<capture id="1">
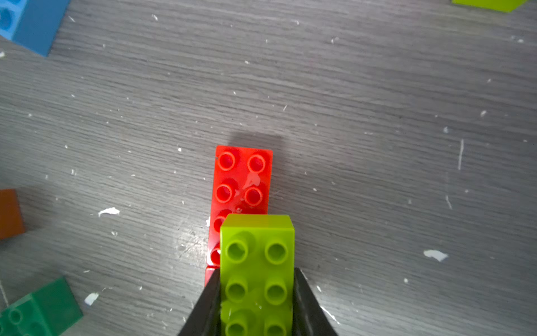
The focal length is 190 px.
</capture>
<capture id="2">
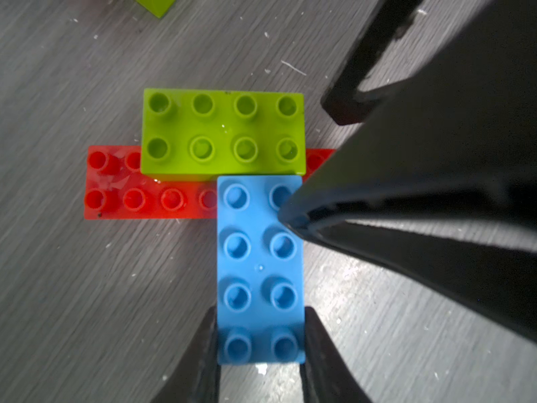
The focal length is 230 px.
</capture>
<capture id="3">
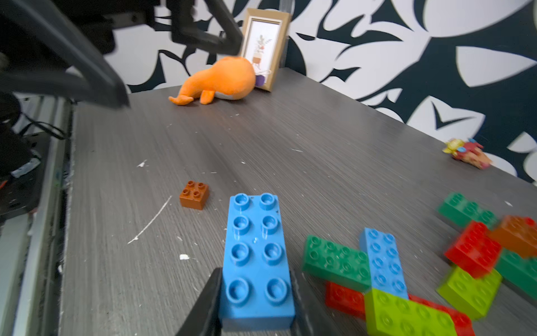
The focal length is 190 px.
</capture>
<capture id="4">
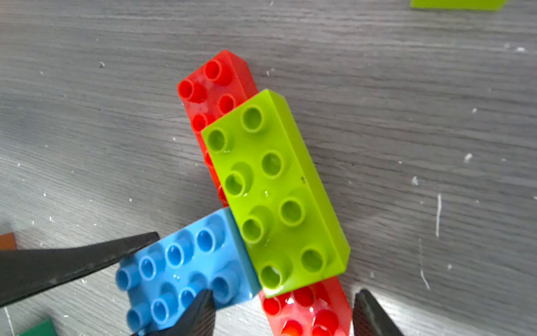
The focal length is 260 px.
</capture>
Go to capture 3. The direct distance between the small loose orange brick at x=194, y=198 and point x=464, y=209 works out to 36.2 centimeters.
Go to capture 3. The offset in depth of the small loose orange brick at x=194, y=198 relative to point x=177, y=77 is -40.4 centimeters.
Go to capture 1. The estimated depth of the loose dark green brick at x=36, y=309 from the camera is 10.9 centimeters.
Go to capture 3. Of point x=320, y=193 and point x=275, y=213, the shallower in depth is point x=275, y=213.
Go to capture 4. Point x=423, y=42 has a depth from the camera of 10.2 centimeters.
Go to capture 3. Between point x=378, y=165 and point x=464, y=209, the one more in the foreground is point x=464, y=209.
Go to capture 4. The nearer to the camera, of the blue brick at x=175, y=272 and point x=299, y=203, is point x=299, y=203.
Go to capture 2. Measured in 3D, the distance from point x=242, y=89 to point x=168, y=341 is 13.2 centimeters.
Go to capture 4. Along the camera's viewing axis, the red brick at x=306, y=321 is 10.8 centimeters out.
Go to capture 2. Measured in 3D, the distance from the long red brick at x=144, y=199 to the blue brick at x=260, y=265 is 5.5 centimeters.
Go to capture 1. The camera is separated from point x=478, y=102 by 11.4 centimeters.
